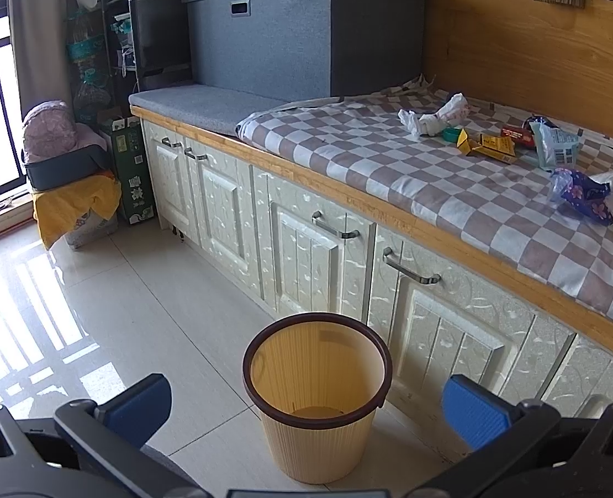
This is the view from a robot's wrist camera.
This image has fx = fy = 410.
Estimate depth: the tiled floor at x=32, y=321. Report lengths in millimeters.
The depth is 1123 millimetres.
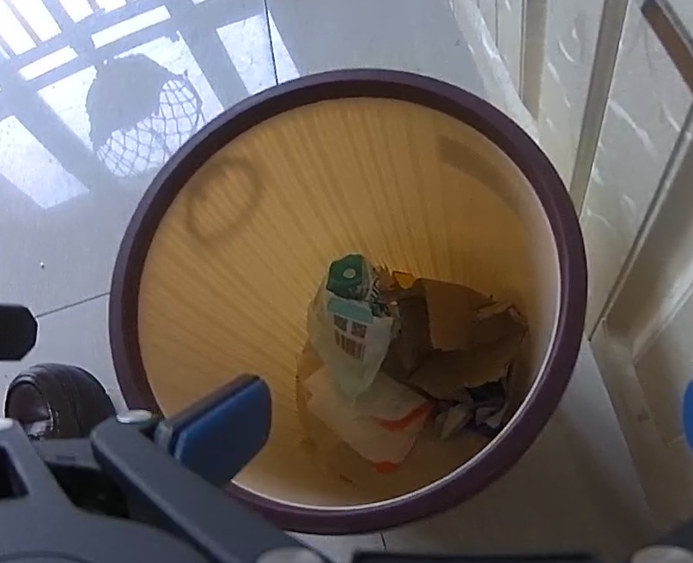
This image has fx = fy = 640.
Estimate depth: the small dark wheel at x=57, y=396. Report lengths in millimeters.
The depth is 535 millimetres.
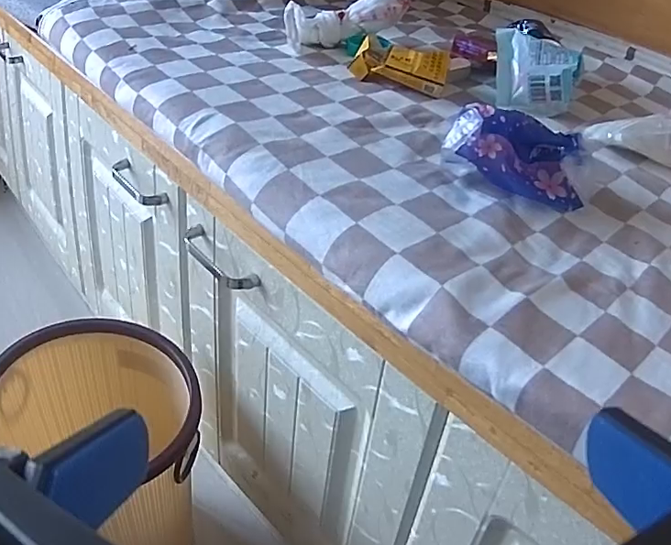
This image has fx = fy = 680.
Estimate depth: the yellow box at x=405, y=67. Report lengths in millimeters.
The depth is 653 millimetres.
